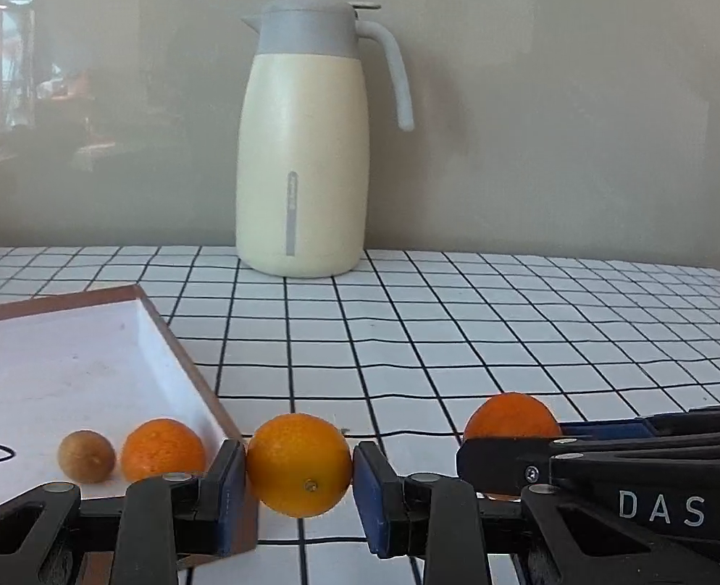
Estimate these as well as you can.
What is the direct line distance between the brown-walled tray at pixel (185, 363) and the spot at pixel (707, 511)? Report lengths in centimetres.
24.1
The brown-walled tray at pixel (185, 363) vs the small orange at pixel (299, 465): is the first one nearer the camera?
No
Measure the small orange at pixel (299, 465) to the spot at pixel (471, 495), straight line. Report lengths in centimetres.
5.7
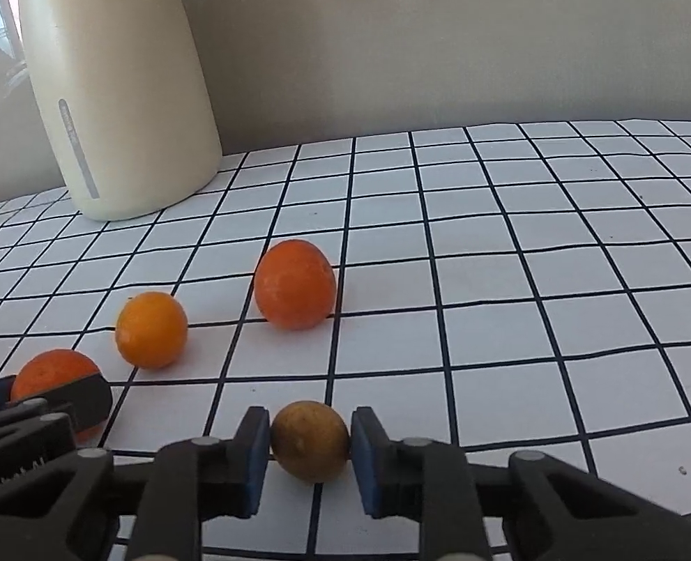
What is the direct line distance between the darker orange at pixel (293, 283) and the yellow-orange fruit at pixel (150, 328)? Report lengths in centimetres.
6.4
The small brown fruit at pixel (309, 440) vs the darker orange at pixel (293, 283): is the first one nearer the camera?
Yes
Measure the spot at pixel (689, 557) to the small brown fruit at pixel (309, 440), straight line. Report lengths in centimetres.
9.7
